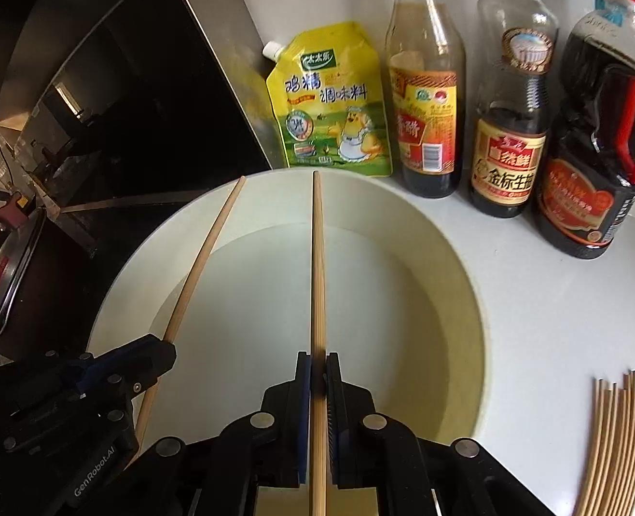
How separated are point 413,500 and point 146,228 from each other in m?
0.460

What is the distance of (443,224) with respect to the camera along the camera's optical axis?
26.1cm

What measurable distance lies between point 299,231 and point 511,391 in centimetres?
21.6

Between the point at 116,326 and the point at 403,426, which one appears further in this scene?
the point at 116,326

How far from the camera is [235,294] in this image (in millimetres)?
241

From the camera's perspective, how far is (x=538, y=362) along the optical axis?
16.6 centimetres

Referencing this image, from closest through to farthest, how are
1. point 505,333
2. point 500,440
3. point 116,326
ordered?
point 500,440
point 505,333
point 116,326

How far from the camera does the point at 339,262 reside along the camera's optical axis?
23.2 cm

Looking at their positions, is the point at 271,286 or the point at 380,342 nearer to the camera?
the point at 380,342

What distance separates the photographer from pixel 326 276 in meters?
0.227

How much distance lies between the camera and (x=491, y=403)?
0.161 metres

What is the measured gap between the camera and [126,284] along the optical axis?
22.5 cm

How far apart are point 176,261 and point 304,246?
0.407ft

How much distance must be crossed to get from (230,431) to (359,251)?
7.24 inches

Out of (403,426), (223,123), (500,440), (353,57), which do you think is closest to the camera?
(403,426)

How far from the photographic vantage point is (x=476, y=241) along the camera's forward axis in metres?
0.241

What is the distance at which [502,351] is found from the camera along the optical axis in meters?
0.180

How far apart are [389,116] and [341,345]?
0.226 meters

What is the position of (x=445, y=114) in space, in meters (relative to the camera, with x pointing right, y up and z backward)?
(0.100, 0.116, -0.200)

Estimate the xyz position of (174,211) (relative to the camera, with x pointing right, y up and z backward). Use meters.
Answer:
(-0.208, 0.073, -0.397)

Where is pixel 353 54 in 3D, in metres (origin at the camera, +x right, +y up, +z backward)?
(0.035, 0.201, -0.239)

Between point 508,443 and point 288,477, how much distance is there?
0.176 metres

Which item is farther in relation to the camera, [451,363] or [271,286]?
[271,286]
